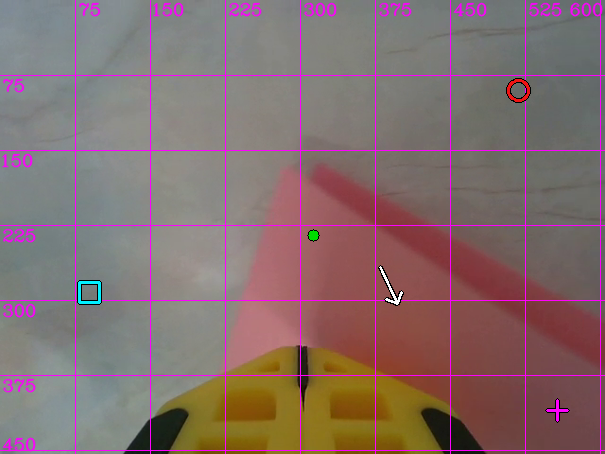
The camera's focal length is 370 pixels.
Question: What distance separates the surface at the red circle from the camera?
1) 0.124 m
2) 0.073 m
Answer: 2

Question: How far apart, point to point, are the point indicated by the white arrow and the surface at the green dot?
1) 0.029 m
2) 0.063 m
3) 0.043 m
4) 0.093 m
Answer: 1

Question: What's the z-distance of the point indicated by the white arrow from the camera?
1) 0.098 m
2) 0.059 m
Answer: 1

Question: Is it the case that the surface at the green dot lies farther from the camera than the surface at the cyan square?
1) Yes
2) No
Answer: 2

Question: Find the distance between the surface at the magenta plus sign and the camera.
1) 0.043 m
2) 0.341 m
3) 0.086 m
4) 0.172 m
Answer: 3

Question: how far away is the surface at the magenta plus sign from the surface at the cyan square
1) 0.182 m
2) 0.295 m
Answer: 1

